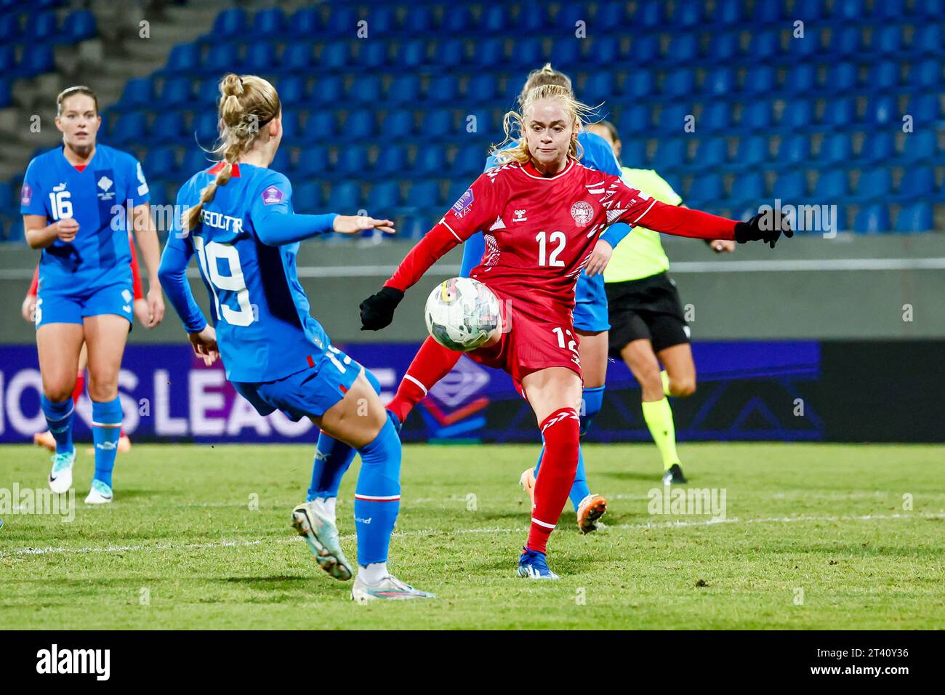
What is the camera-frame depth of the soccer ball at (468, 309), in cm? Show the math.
Edges: (424, 314), (501, 314)
Actual span across the view ≈ 27.4 cm
Span in pixels = 501 - 424 = 77 px
Focal length ≈ 1290 px
Distance from the camera = focal length × actual span / span in pixels = 1290 × 27.4 / 77 = 459.0 cm
